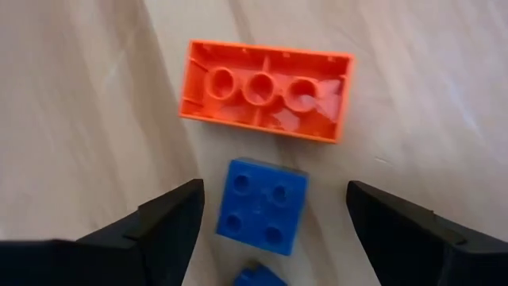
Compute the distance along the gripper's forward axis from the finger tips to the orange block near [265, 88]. Roughly 0.8 cm.
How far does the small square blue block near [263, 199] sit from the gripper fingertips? Around 1.1 cm to the small square blue block near [263, 199].
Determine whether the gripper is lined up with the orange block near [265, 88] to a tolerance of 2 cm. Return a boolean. false
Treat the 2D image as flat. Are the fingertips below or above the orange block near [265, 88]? In the 2D image, the fingertips are below the orange block near [265, 88].
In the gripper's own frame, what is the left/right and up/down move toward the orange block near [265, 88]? The alignment correction needed for the orange block near [265, 88] in the gripper's frame is 0.7 cm to the left and 4.0 cm up.
